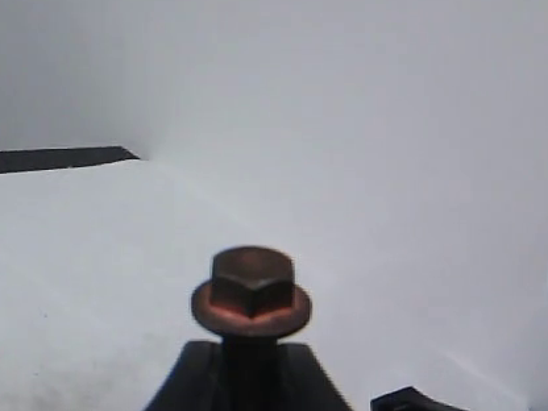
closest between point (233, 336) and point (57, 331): point (233, 336)
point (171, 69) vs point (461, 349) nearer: point (461, 349)
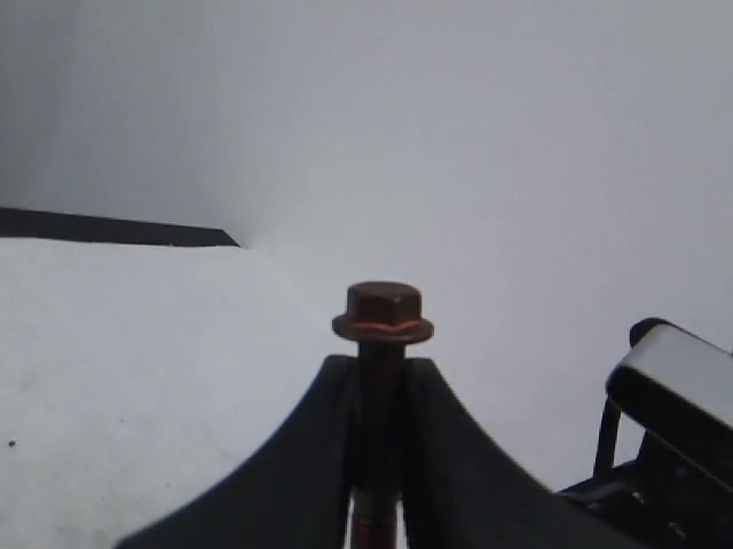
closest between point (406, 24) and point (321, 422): point (321, 422)
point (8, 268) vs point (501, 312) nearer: point (8, 268)
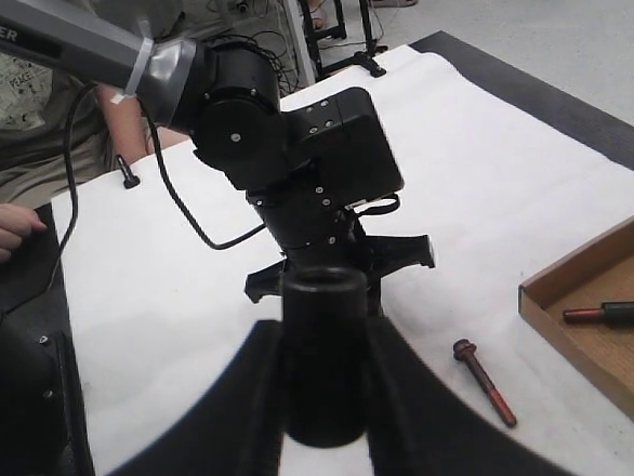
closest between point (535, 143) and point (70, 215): point (535, 143)
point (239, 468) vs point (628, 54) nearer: point (239, 468)
